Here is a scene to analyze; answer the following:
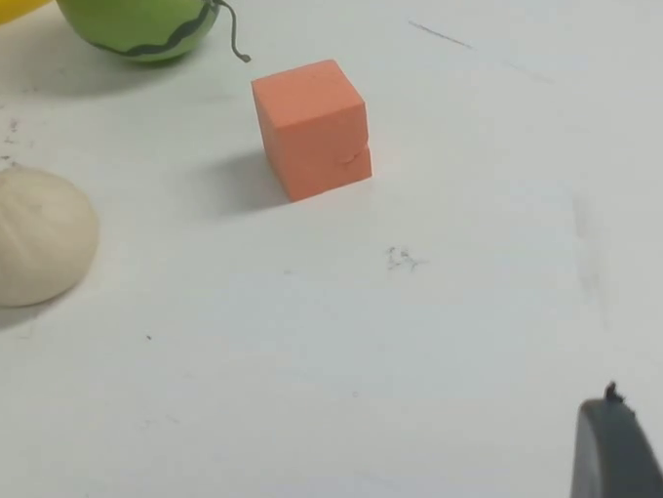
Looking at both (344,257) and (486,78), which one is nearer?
(344,257)

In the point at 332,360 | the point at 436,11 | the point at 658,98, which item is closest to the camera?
the point at 332,360

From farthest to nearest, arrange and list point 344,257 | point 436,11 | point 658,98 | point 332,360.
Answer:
point 436,11
point 658,98
point 344,257
point 332,360

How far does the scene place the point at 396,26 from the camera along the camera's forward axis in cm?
43.4

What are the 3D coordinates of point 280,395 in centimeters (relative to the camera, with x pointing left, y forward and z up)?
(1.6, 27.7, -4.6)

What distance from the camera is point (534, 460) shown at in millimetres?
249

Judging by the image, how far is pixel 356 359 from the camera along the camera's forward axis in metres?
0.284

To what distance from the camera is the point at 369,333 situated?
0.291 meters

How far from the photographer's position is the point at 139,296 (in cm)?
31.7

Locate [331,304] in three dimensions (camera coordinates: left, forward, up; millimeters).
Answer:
(0, 303, -19)

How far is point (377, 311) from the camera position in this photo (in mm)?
298

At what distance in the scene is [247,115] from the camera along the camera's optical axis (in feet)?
1.283

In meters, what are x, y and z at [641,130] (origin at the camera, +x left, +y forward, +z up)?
(-0.124, 0.353, 0.048)

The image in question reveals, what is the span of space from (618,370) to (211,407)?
4.96 inches

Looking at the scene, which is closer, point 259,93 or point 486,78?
point 259,93

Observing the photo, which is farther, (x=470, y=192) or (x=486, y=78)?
(x=486, y=78)

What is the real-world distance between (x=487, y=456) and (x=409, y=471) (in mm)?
23

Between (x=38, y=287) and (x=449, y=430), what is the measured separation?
0.483 ft

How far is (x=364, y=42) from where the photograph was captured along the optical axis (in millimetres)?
426

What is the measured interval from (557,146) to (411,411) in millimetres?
140

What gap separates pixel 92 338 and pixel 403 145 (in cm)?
14.5

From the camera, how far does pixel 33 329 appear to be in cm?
31.0

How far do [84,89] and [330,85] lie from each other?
0.472 ft
